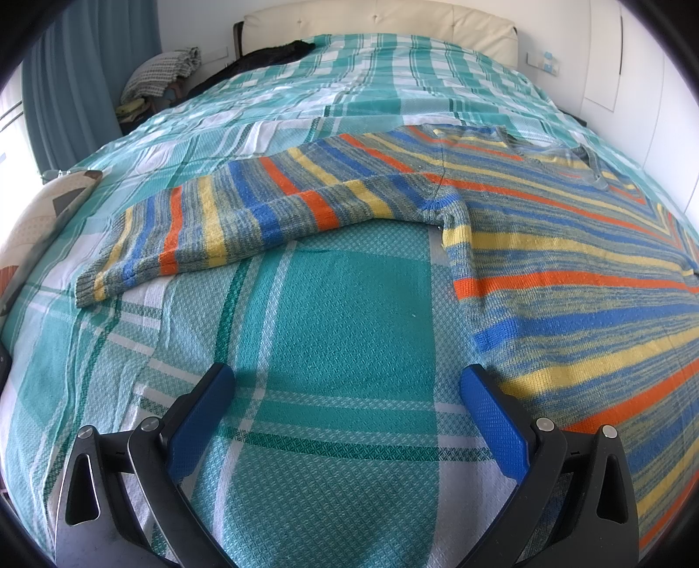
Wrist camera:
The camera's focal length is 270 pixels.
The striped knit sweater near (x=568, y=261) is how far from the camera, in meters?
Its depth is about 0.115 meters.
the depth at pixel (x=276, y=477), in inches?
Estimated at 2.9 inches.
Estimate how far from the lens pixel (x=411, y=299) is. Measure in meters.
Somewhere near 0.115 meters.
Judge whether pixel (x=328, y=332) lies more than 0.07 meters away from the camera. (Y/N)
Y
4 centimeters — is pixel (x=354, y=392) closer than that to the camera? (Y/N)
N
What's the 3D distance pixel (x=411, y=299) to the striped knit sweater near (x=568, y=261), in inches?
I'd say 4.0 inches.
